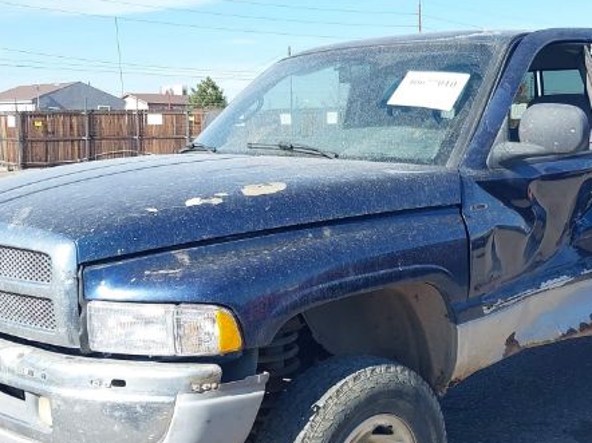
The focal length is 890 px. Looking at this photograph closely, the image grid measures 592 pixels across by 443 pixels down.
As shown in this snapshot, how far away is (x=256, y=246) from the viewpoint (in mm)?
2803

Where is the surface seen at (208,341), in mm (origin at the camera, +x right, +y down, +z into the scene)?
(-255, 353, 2613)

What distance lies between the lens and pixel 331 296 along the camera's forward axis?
9.52ft

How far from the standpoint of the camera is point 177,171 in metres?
3.40

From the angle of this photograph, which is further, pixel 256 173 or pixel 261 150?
pixel 261 150

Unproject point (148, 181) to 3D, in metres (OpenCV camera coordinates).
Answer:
(-0.52, -0.14, 3.22)

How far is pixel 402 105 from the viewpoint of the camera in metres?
3.83

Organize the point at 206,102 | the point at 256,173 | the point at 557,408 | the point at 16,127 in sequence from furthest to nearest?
the point at 206,102, the point at 16,127, the point at 557,408, the point at 256,173

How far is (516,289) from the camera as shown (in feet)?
12.0

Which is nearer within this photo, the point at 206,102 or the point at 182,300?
the point at 182,300

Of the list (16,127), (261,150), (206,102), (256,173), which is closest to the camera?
(256,173)

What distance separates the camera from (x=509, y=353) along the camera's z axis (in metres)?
3.77

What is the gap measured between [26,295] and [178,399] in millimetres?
616

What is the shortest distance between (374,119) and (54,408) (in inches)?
74.5

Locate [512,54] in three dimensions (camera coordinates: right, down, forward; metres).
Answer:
(0.94, -0.73, 3.87)

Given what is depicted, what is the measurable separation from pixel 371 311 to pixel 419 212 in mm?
476

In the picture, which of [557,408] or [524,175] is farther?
[557,408]

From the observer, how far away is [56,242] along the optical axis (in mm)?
2712

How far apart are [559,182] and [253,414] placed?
188cm

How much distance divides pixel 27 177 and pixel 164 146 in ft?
94.5

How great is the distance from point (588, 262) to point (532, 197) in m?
0.61

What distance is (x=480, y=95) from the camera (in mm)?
3697

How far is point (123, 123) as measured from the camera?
1278 inches
